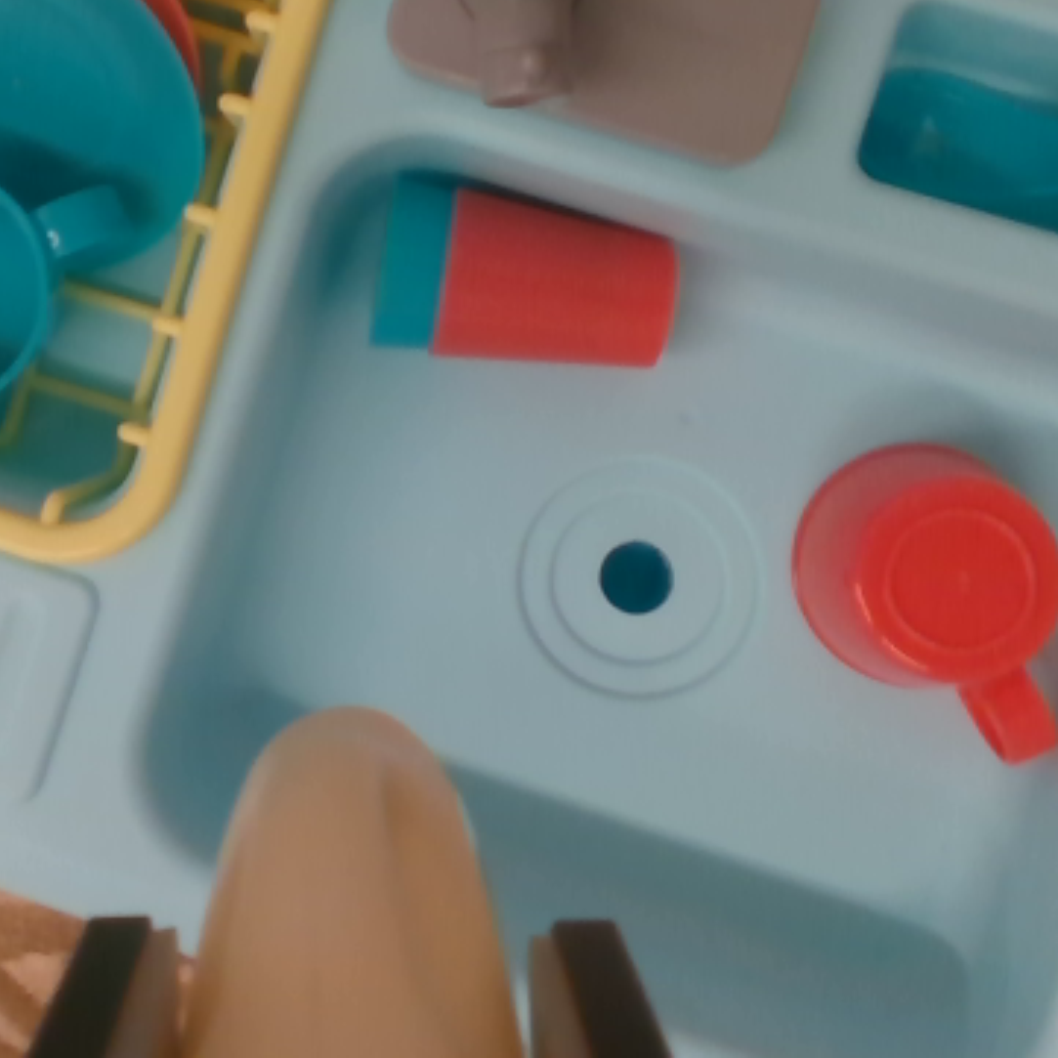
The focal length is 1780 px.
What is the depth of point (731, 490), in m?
0.442
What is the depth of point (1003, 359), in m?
0.429
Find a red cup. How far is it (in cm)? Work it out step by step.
Location: (927, 567)
Endpoints: (814, 502), (1044, 642)
Size in pixels = √((1044 − 814)² + (642 − 502)²) = 269 px
Real size ≈ 6.0 cm
Distance = focal length × real size / size in pixels = 1780 × 6.0 / 269 = 39.7 cm
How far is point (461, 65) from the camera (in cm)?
37.1
